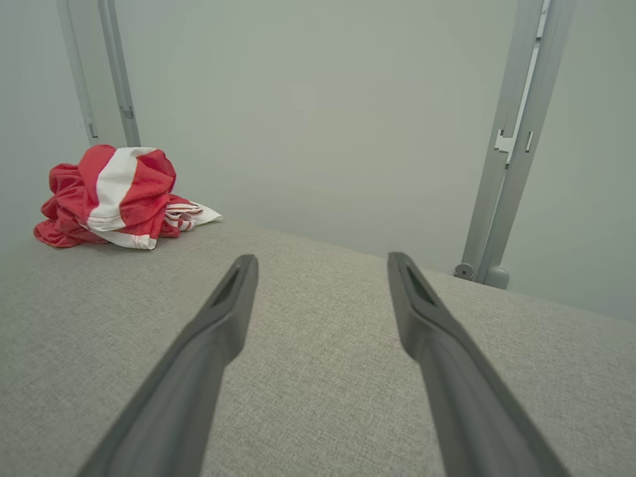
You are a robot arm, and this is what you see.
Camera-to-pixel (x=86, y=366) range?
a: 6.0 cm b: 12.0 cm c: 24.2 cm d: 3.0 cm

c: 24.2 cm

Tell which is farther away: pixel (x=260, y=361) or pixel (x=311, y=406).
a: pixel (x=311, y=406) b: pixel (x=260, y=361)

b: pixel (x=260, y=361)

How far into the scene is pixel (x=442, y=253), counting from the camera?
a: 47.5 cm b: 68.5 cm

b: 68.5 cm

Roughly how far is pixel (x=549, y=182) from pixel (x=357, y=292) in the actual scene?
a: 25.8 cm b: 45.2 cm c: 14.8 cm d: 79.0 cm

b: 45.2 cm

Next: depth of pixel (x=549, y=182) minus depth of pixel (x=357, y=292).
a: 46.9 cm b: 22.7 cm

b: 22.7 cm

